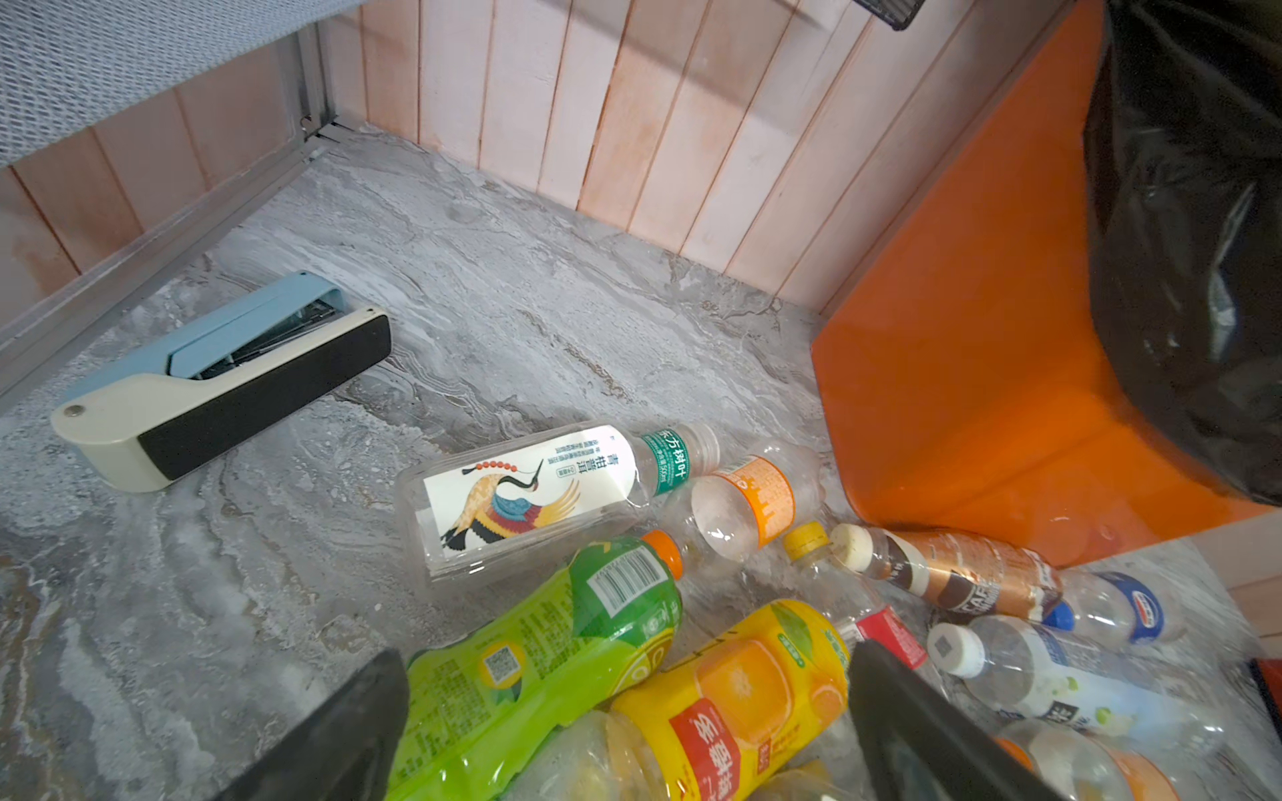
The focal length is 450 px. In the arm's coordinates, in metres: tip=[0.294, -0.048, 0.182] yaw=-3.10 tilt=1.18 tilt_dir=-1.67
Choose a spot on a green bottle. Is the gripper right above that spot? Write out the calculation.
Green bottle: pixel (555, 638)
Where the gripper would land: (528, 740)
Offset right in the picture ≈ 0.005 m
Offset up in the picture ≈ 0.034 m
Picture right, in the arm's axes = (cos(yaw), sin(yaw)) = (cos(-3.10), sin(-3.10)) = (-0.999, -0.042)
Picture up, in the arm's axes = (-sin(yaw), cos(yaw)) = (0.042, -0.999)
Move = offset right * picture right + offset up * picture up = 0.005 * (-0.999, -0.042) + 0.034 * (0.042, -0.999) = (-0.004, -0.034) m
New position = tip + move = (0.294, -0.048) + (-0.004, -0.034) = (0.290, -0.082) m
Distance to move = sqrt((-0.004)^2 + (-0.034)^2) = 0.034 m
Lined up (within 0.02 m)? 0.034 >= 0.02, so no
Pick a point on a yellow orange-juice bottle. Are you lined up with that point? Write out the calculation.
Yellow orange-juice bottle: pixel (750, 693)
Where the gripper would land: (528, 740)
Offset right in the picture ≈ 0.104 m
Offset up in the picture ≈ 0.020 m
Picture right, in the arm's axes = (cos(yaw), sin(yaw)) = (cos(-3.10), sin(-3.10)) = (-0.999, -0.042)
Picture up, in the arm's axes = (-sin(yaw), cos(yaw)) = (0.042, -0.999)
Move = offset right * picture right + offset up * picture up = 0.104 * (-0.999, -0.042) + 0.020 * (0.042, -0.999) = (-0.103, -0.024) m
New position = tip + move = (0.294, -0.048) + (-0.103, -0.024) = (0.191, -0.072) m
Distance to move = sqrt((-0.103)^2 + (-0.024)^2) = 0.106 m
Lined up (within 0.02 m)? 0.106 >= 0.02, so no
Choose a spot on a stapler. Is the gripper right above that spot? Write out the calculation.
Stapler: pixel (222, 388)
Where the gripper would land: (528, 740)
Offset right in the picture ≈ -0.172 m
Offset up in the picture ≈ 0.137 m
Picture right, in the arm's axes = (cos(yaw), sin(yaw)) = (cos(-3.10), sin(-3.10)) = (-0.999, -0.042)
Picture up, in the arm's axes = (-sin(yaw), cos(yaw)) = (0.042, -0.999)
Move = offset right * picture right + offset up * picture up = -0.172 * (-0.999, -0.042) + 0.137 * (0.042, -0.999) = (0.178, -0.130) m
New position = tip + move = (0.294, -0.048) + (0.178, -0.130) = (0.472, -0.178) m
Distance to move = sqrt(0.178^2 + (-0.130)^2) = 0.220 m
Lined up (within 0.02 m)? 0.220 >= 0.02, so no
